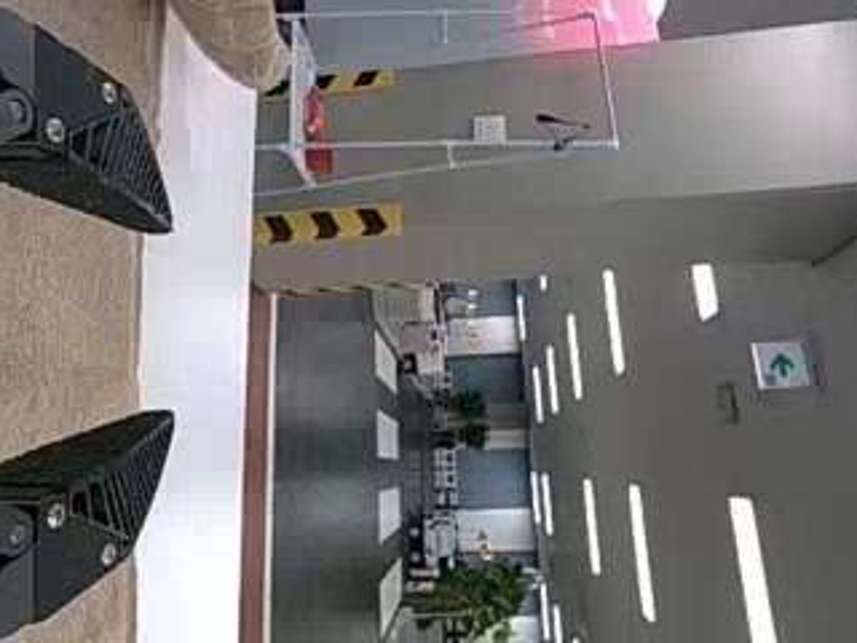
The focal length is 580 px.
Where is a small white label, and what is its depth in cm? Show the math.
Pixel: (783, 371)
Edges: (757, 368), (807, 362)
Apparent size = √((807 − 757)² + (368 − 362)²) = 50 px
True size ≈ 23.0 cm
Depth = focal length × true size ÷ apparent size = 580 × 23.0 ÷ 50 = 266.8 cm
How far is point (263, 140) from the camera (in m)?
2.411
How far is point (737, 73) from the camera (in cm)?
217.5
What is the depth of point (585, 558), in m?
8.715
